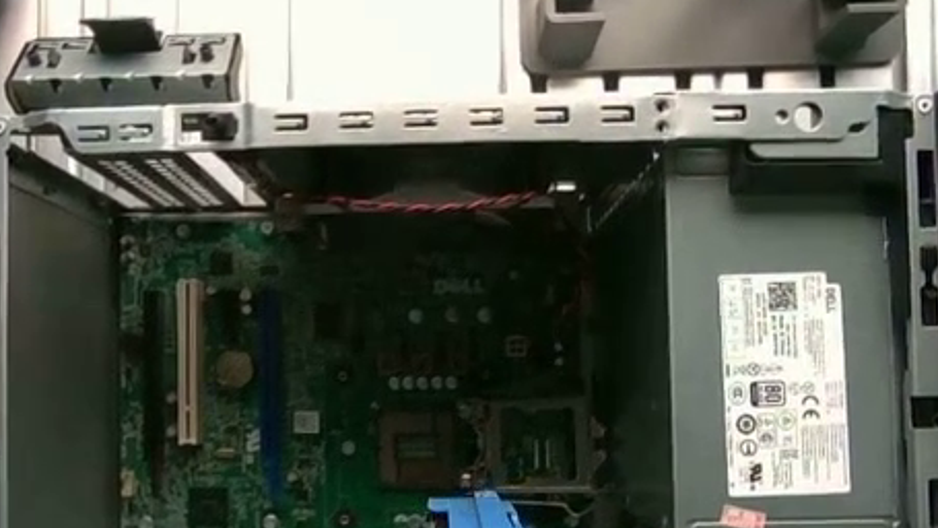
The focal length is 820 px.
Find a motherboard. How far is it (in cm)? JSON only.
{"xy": [332, 370], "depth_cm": 42.5}
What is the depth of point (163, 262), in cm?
43.0
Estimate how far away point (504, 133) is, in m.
0.272
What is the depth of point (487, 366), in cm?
42.3
